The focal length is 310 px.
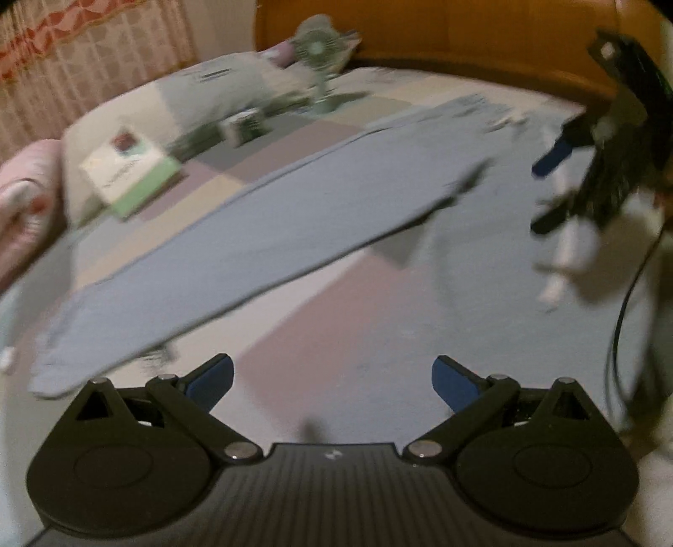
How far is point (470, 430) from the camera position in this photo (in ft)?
0.209

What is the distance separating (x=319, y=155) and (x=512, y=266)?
0.334m

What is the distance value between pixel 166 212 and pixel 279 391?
0.404 metres

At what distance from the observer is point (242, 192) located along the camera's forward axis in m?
0.435

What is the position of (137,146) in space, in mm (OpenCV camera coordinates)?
(-428, -304, 542)

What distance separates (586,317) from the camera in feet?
0.647

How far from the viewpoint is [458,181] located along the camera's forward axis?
313 mm

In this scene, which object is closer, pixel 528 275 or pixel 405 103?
pixel 528 275

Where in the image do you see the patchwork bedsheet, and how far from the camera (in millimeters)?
(336, 303), 273 millimeters

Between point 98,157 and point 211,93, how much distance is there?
0.309 metres

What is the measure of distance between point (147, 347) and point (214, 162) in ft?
1.434

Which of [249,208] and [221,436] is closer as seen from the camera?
[221,436]

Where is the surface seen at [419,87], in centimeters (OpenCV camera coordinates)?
(22.2, -50.9, 67.6)

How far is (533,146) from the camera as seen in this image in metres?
0.370

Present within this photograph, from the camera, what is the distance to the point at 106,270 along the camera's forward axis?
40.4 centimetres

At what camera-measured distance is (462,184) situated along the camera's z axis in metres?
0.323

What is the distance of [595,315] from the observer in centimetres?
19.5

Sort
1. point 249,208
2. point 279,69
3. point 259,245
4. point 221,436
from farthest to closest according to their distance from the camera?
point 279,69 → point 249,208 → point 259,245 → point 221,436
